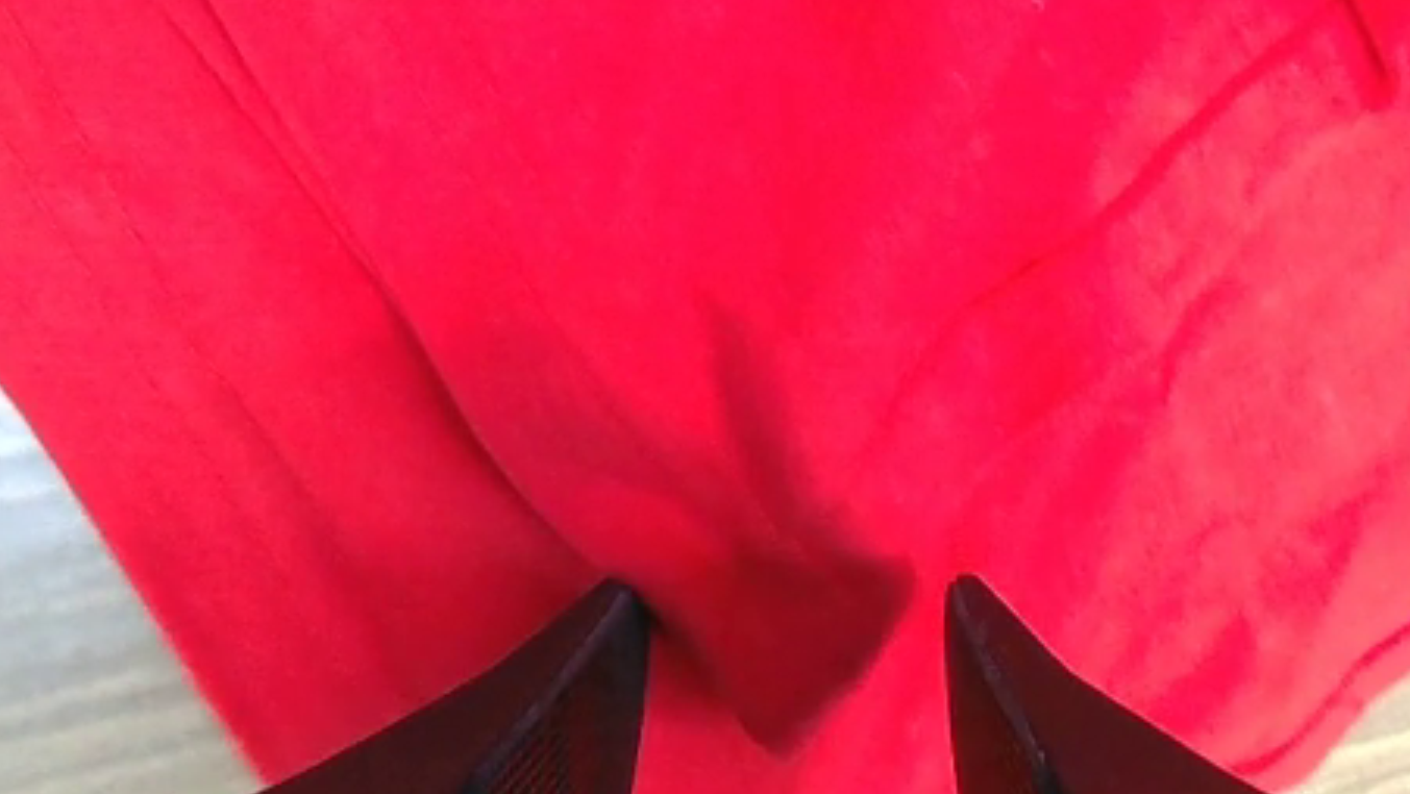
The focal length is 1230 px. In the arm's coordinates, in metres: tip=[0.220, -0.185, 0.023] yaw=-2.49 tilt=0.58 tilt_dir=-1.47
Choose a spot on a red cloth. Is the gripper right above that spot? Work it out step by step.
Red cloth: at (1183, 160)
Spot straight below the gripper: (763, 564)
Gap right in the image ≈ 0.055 m
Gap up in the image ≈ 0.049 m
Image right, in the arm's axes = (cos(yaw), sin(yaw)) = (cos(-2.49), sin(-2.49)) = (-0.795, -0.606)
Image up, in the arm's axes = (-sin(yaw), cos(yaw)) = (0.606, -0.795)
Move = gap right × image right + gap up × image up = 0.055 × (-0.795, -0.606) + 0.049 × (0.606, -0.795) = (-0.014, -0.072) m
New position = tip + move = (0.220, -0.185) + (-0.014, -0.072) = (0.206, -0.257) m
Length of the move = √((-0.014)² + (-0.072)²) = 0.073 m
Lined up (within 0.02 m)? 0.073 ≥ 0.02, so no
